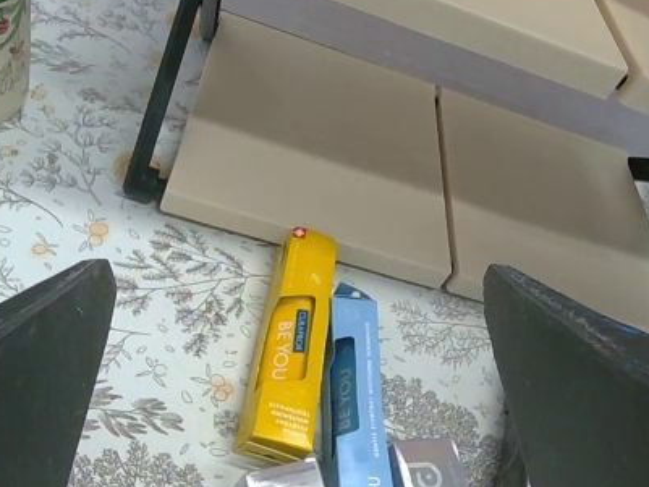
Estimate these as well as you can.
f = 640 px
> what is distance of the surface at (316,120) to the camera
Estimated at 55.4 centimeters.
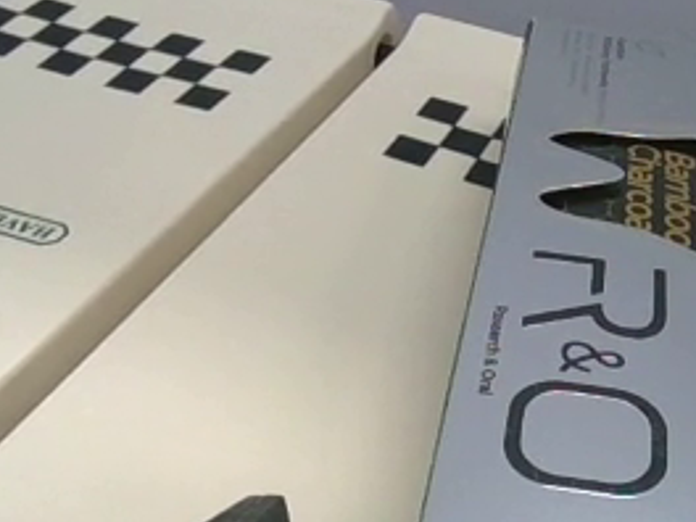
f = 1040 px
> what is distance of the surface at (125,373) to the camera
Estimated at 23.1 centimeters.
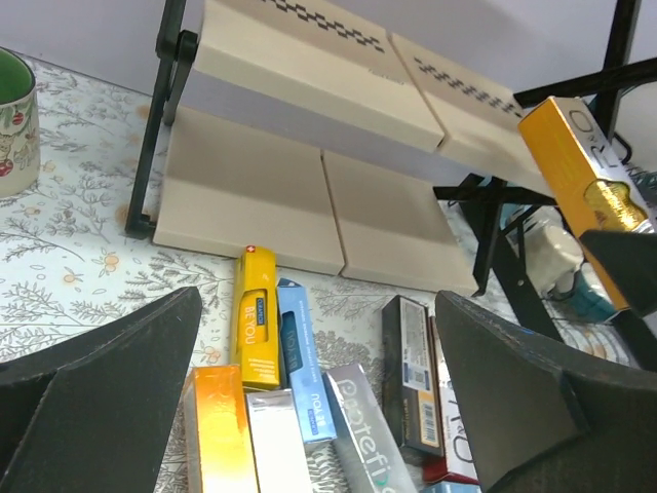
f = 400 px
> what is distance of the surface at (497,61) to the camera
Estimated at 65.8 centimeters.
